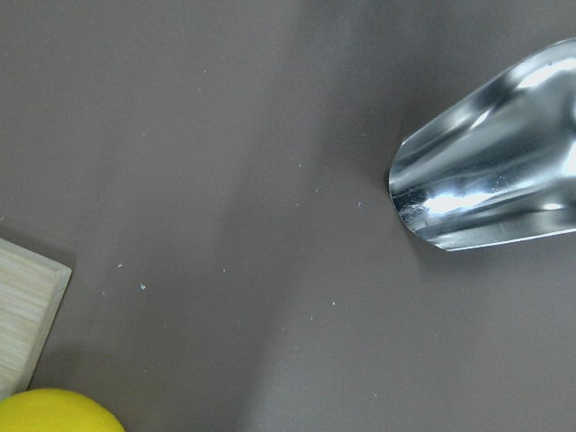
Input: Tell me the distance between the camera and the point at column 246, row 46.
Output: 262 mm
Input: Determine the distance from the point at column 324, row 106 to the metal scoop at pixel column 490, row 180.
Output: 108 mm
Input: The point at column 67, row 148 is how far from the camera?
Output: 265 mm
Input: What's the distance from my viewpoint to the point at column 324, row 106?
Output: 260 mm
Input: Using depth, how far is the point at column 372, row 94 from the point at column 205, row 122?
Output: 106 mm
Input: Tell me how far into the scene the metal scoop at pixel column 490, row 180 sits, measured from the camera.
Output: 242 mm
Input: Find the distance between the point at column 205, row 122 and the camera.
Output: 262 mm
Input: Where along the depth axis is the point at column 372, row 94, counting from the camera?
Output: 260 mm
